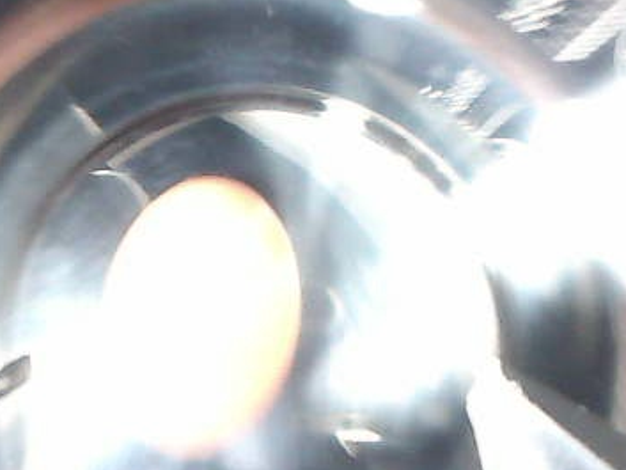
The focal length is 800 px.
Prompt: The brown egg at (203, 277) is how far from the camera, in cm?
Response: About 15.9 cm

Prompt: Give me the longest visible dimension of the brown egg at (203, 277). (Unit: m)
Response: About 0.057 m

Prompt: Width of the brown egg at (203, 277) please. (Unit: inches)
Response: About 1.5 in

